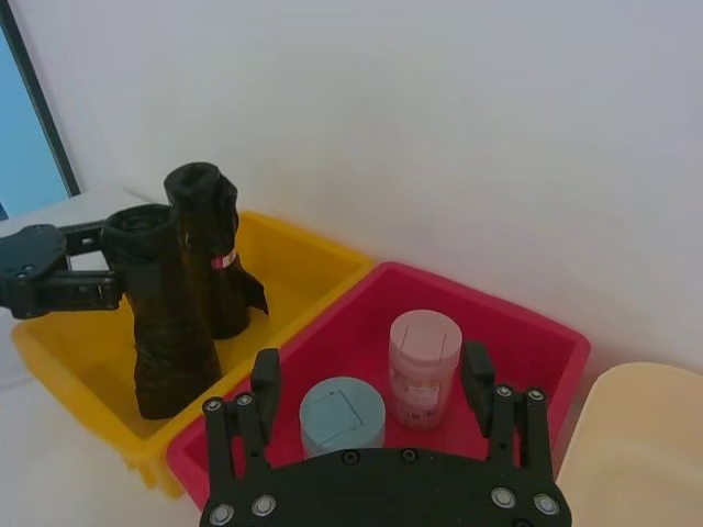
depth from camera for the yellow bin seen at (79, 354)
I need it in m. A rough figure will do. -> about 0.37 meters
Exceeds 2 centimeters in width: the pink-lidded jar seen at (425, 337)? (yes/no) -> yes
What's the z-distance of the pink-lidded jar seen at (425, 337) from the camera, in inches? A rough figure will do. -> about 12 inches
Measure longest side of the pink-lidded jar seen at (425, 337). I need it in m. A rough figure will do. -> about 0.09 meters
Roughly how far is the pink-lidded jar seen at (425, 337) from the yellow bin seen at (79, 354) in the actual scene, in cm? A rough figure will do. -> about 29 centimeters
